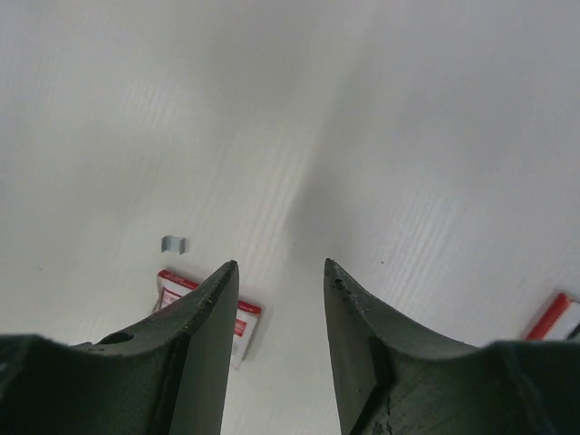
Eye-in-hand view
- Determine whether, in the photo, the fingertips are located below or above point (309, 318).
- above
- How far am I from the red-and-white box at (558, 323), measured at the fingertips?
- about 6.2 inches
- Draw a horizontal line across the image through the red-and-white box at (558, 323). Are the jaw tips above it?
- yes
